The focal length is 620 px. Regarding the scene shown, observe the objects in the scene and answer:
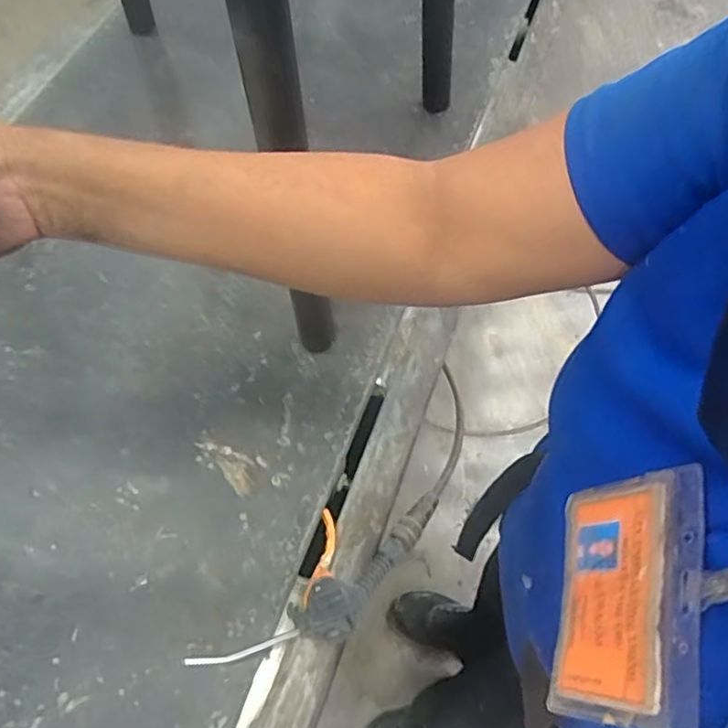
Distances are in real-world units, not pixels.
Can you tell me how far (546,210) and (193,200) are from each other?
16.9cm

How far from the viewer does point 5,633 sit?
1.843ft

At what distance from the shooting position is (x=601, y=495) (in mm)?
298

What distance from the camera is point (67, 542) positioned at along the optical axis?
1.971ft

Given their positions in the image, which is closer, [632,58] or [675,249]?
[675,249]

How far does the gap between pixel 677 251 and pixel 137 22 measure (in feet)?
3.155

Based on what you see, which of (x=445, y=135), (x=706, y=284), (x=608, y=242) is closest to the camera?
(x=706, y=284)

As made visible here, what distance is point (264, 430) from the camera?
66.0 centimetres

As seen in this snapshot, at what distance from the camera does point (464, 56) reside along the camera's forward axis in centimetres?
94.6

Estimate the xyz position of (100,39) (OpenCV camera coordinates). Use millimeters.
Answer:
(-393, -483, 929)

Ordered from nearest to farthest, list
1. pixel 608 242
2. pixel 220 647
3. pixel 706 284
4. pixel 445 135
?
pixel 706 284, pixel 608 242, pixel 220 647, pixel 445 135

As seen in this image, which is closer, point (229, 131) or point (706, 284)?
point (706, 284)

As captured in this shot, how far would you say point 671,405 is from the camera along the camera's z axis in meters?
0.272

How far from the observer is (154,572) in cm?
58.7

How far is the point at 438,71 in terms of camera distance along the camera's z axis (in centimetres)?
80.1

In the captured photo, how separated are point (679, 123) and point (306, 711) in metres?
0.526

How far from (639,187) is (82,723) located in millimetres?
590

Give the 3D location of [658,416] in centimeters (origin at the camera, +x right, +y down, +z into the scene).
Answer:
(13.4, 2.4, 28.3)

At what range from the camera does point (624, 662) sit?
0.815ft

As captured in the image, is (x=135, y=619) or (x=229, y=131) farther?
(x=229, y=131)

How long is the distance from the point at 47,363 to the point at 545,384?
3.690 ft

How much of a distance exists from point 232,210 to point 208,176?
2.0 cm

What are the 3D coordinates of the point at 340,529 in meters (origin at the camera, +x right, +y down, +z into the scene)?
(-0.023, 0.163, 0.611)
